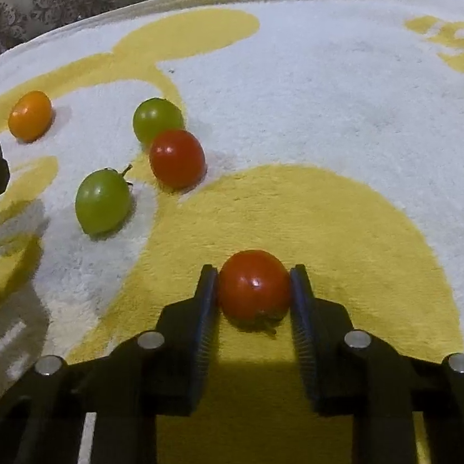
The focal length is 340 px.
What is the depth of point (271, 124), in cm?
19.1
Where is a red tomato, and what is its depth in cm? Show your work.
Position in the image: (255, 285)
Edge pixels: (253, 249), (253, 326)
Size in pixels = 326 - 249 = 77 px
Actual size ≈ 2.7 cm
Depth = focal length · actual size / size in pixels = 340 · 2.7 / 77 = 11.9 cm
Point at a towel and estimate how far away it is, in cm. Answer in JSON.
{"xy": [338, 94], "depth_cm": 19.8}
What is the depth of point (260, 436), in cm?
9.1
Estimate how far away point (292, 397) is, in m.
0.10
